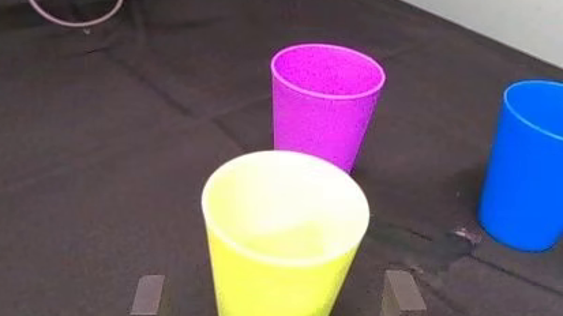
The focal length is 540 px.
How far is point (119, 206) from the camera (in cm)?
31.6
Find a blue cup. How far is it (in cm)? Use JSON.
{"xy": [530, 176], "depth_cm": 27.4}
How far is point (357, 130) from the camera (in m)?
0.296
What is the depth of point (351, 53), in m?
0.322
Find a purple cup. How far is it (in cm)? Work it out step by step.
Pixel: (327, 121)
Endpoints: (273, 86), (371, 117)
Span in the image = sqrt((371 - 273)**2 + (117 - 86)**2) = 103 px
Physical span ~ 5.5 cm
Distance = focal length * physical span / span in the image = 540 * 5.5 / 103 = 28.8 cm
